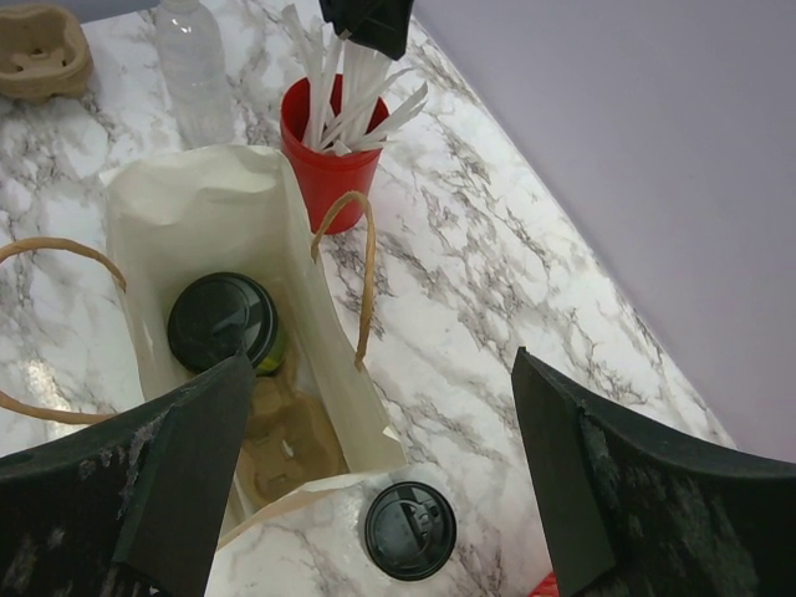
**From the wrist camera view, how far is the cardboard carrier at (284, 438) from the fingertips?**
roughly 37.2 centimeters

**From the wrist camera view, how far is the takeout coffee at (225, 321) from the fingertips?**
roughly 28.3 centimeters

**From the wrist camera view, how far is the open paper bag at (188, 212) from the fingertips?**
roughly 24.5 centimeters

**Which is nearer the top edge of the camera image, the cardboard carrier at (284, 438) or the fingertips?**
the fingertips

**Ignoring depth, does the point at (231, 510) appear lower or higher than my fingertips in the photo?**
lower

